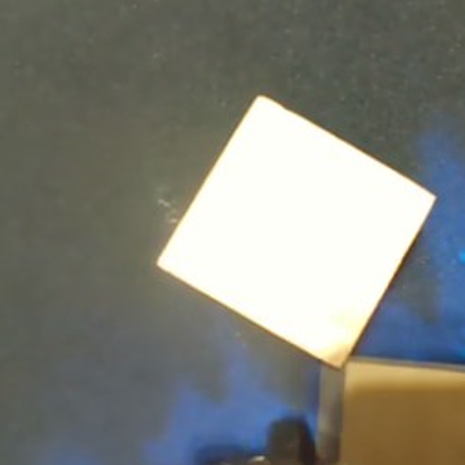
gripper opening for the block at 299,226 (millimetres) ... 50
